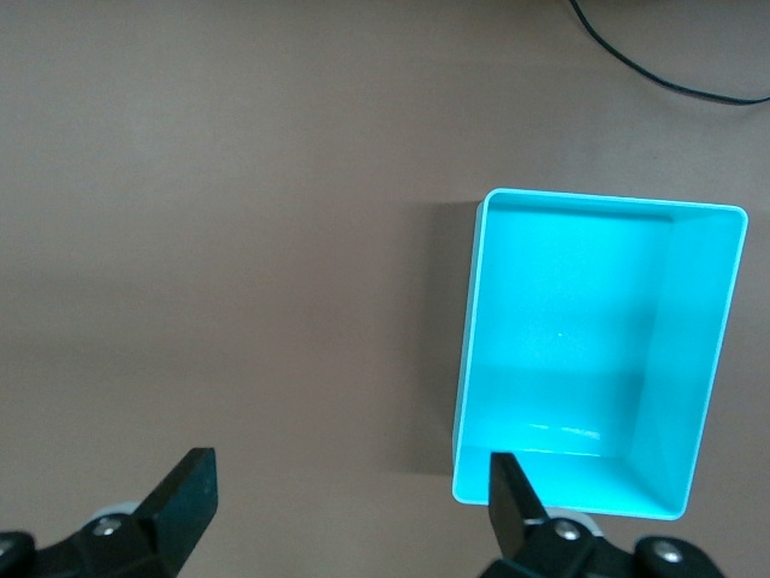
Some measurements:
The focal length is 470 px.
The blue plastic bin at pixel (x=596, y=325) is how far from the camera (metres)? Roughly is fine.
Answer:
0.54
